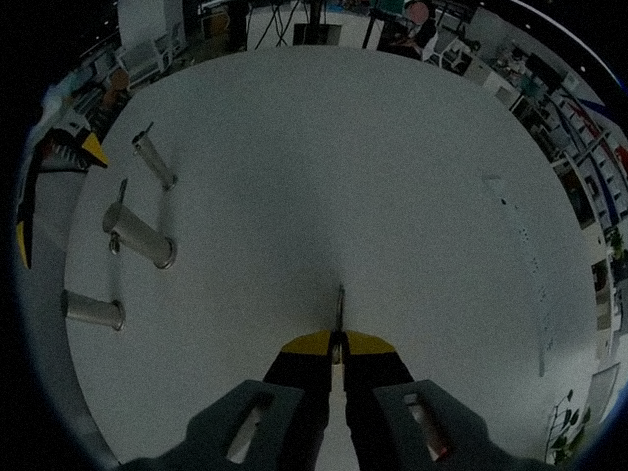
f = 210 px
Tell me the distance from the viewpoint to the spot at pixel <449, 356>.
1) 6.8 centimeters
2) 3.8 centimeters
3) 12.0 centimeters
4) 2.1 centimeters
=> 3)
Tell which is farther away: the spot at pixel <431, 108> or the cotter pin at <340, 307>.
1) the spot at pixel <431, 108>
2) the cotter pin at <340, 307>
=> 1)
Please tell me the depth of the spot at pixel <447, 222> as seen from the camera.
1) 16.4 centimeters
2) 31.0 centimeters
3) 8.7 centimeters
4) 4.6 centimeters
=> 1)
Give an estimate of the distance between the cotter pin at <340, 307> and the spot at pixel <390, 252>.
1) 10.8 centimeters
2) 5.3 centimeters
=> 2)
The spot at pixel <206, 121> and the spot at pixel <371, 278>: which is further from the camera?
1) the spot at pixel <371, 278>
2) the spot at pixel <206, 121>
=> 2)
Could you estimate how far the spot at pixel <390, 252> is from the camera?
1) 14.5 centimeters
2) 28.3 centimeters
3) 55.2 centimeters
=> 1)
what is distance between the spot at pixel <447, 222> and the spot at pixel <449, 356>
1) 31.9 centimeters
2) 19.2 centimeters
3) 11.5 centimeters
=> 3)
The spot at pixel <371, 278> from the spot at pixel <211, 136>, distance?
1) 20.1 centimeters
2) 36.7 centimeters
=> 1)
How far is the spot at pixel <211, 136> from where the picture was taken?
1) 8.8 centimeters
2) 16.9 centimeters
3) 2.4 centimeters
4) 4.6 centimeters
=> 2)
